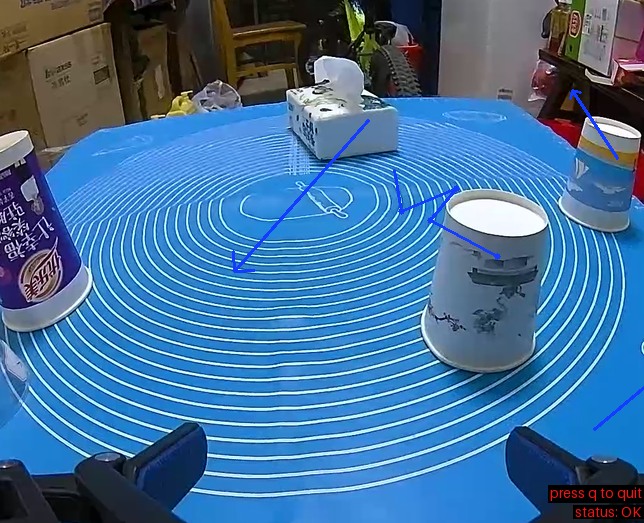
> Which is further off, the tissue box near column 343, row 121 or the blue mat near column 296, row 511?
tissue box
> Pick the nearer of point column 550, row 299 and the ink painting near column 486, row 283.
ink painting near column 486, row 283
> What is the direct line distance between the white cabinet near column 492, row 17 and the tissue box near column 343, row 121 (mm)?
1205
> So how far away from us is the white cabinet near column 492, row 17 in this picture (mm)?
1324
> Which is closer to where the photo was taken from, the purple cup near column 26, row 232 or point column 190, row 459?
point column 190, row 459
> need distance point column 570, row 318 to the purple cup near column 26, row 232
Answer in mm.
349
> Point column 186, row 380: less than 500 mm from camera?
Yes
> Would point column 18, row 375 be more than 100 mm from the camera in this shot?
Yes
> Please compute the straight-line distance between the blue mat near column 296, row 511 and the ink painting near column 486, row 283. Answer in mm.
134
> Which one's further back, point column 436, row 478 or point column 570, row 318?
point column 570, row 318
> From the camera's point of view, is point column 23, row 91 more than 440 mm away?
Yes
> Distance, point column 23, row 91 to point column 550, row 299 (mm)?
1099
